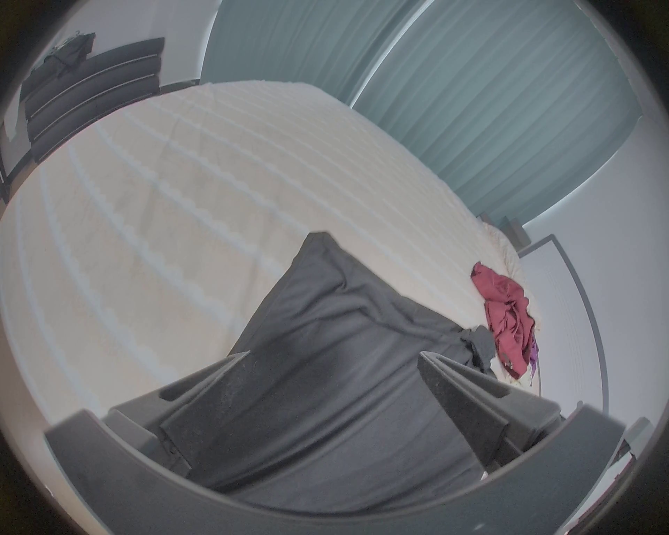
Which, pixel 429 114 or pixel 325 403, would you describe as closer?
pixel 325 403

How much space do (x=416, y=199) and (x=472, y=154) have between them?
3.531ft

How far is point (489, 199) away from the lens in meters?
1.182

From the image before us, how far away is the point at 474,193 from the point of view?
1.202 meters

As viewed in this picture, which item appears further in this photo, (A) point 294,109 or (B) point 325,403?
(A) point 294,109

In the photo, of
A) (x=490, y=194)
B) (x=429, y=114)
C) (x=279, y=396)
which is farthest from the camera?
(x=490, y=194)

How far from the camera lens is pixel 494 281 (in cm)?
53.1

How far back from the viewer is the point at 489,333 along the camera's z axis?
1.112 feet

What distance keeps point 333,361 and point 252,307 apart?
10.3 cm

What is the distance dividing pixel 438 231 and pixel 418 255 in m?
0.207

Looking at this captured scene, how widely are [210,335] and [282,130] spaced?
454 millimetres

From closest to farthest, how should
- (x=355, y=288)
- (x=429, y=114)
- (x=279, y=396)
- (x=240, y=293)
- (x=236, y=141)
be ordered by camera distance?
1. (x=279, y=396)
2. (x=240, y=293)
3. (x=355, y=288)
4. (x=236, y=141)
5. (x=429, y=114)

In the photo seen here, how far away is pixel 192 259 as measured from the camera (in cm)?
16.3

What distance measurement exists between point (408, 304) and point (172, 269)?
1.030ft

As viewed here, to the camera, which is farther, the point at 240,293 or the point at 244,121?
the point at 244,121

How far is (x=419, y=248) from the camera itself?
38.7cm

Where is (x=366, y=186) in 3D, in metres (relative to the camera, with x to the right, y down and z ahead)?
(0.076, -0.191, 0.403)

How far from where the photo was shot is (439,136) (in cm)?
99.9

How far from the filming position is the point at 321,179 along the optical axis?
33.1cm

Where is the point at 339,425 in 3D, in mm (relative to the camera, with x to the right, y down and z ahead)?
(6, 164, 150)

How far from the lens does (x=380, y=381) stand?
195 mm

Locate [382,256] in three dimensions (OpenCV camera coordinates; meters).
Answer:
(0.083, -0.018, 0.303)

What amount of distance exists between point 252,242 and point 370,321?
179mm
